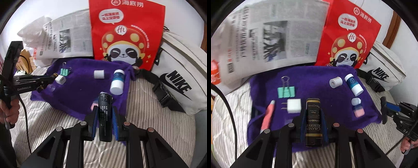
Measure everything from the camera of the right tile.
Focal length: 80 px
Between the small white cap located at (356, 101) and the purple towel located at (314, 77), the greater distance from the camera belongs to the purple towel.
Of the pink pen located at (267, 115) and the white roll located at (335, 82), the shallower in depth is the pink pen.
Width-wise, the white roll located at (335, 82) comes in at 3 cm.
